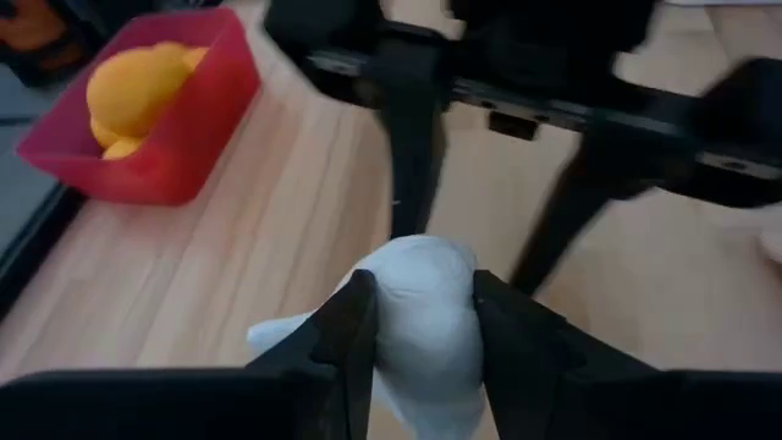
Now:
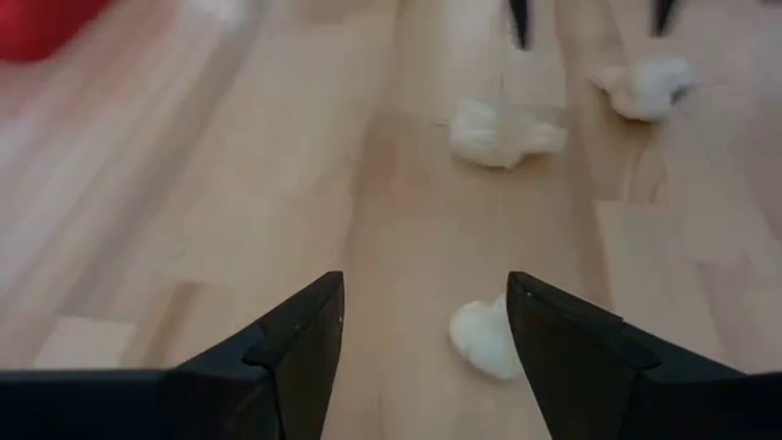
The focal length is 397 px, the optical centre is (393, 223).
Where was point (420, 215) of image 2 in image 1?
hidden
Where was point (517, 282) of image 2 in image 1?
on the gripper
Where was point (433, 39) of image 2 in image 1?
hidden
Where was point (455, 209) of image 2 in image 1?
hidden
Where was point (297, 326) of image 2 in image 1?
on the gripper
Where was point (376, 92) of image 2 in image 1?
hidden
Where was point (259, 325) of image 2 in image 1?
on the gripper
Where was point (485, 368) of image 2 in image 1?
out of view
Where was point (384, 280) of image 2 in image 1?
out of view
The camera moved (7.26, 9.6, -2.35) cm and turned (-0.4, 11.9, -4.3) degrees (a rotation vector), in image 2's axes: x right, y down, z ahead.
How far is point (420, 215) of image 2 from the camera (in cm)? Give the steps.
Same point in image 1: hidden, so can't triangulate
Depth by eye ≈ 23.3 cm
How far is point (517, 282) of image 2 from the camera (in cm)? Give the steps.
Same point in image 1: it moves with the camera, so can't triangulate
Depth by eye ≈ 10.0 cm
